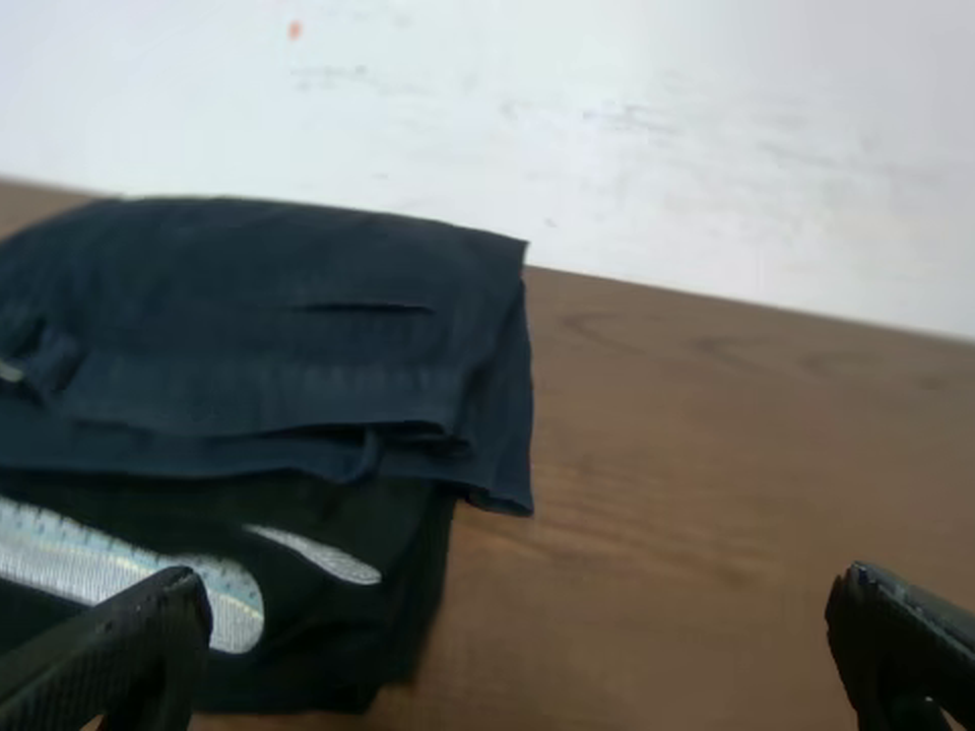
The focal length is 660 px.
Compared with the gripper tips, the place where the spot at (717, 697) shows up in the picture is lower.
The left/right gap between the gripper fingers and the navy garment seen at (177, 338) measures 6.1 inches to the left.
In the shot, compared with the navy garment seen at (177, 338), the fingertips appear lower.
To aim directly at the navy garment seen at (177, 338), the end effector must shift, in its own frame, down.
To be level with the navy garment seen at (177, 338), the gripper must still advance 7.9 inches.
